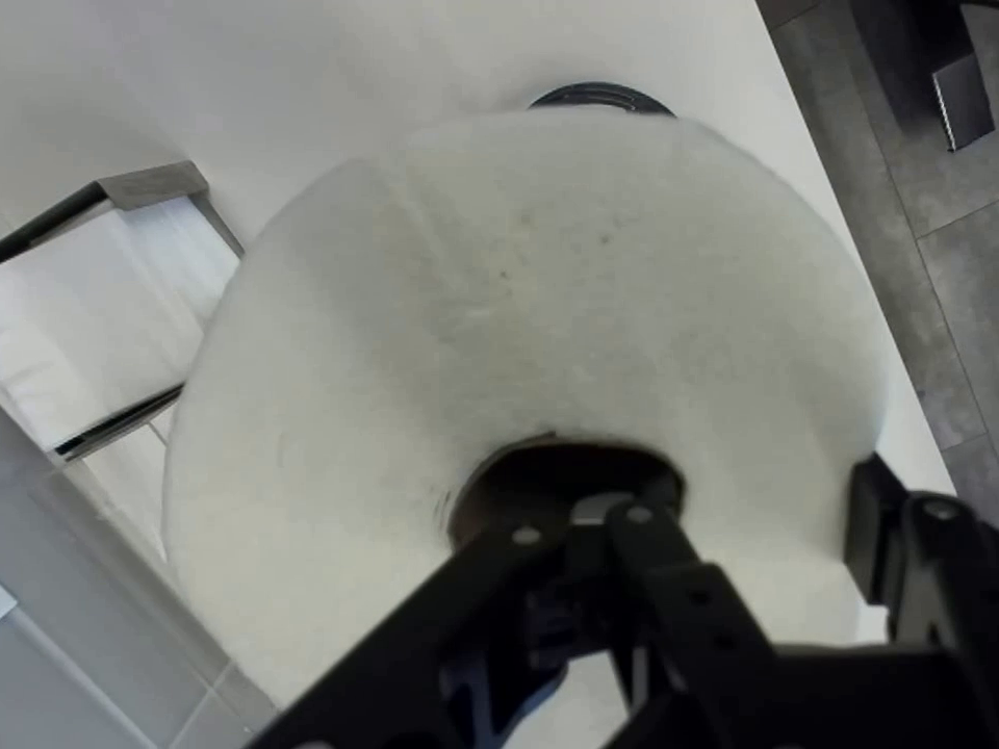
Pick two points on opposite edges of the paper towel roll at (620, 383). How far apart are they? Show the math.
Real size ≈ 13.3 cm
Opposite edges: (173, 434), (884, 353)
Size in the image = √((884 - 173)² + (434 - 353)²) = 716 px
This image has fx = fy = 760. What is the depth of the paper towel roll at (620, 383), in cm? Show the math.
Distance from the camera = focal length × real size / size in the image = 760 × 13.3 / 716 = 14.1 cm
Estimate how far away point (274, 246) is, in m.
0.14
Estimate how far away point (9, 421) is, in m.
0.57
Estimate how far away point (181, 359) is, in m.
0.56
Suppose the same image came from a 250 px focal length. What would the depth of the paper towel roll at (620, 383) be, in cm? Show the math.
Distance from the camera = focal length × real size / size in the image = 250 × 13.3 / 716 = 4.6 cm
